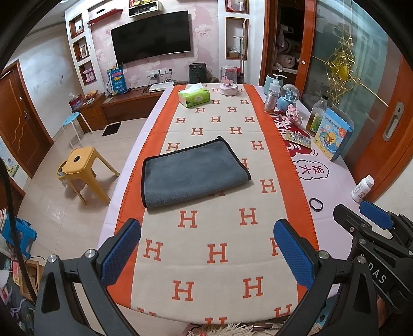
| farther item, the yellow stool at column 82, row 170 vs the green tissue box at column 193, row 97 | The yellow stool. |
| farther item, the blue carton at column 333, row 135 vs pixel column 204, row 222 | The blue carton at column 333, row 135. |
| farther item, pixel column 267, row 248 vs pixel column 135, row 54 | Pixel column 135, row 54. |
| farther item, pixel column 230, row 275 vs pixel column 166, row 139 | Pixel column 166, row 139. |
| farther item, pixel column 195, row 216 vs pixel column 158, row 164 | Pixel column 158, row 164. |
